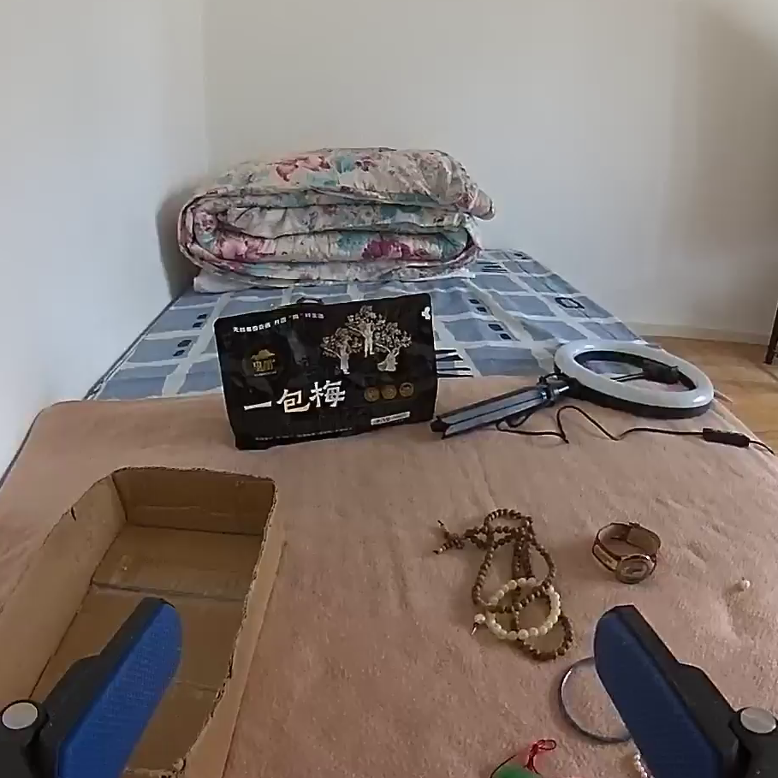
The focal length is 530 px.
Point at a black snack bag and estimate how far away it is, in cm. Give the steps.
Location: (306, 369)
Endpoints: (223, 383), (434, 350)
Size in pixels = √((434 - 223)² + (383 - 350)²) = 214 px
True size ≈ 23.3 cm
Depth = focal length × true size / size in pixels = 530 × 23.3 / 214 = 57.7 cm
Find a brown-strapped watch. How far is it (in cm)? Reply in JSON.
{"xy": [626, 547], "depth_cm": 43.3}
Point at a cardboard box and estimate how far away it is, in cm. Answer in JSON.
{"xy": [193, 539], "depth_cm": 43.9}
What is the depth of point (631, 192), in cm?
155.7
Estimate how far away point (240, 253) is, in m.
1.125
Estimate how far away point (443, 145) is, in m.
1.458
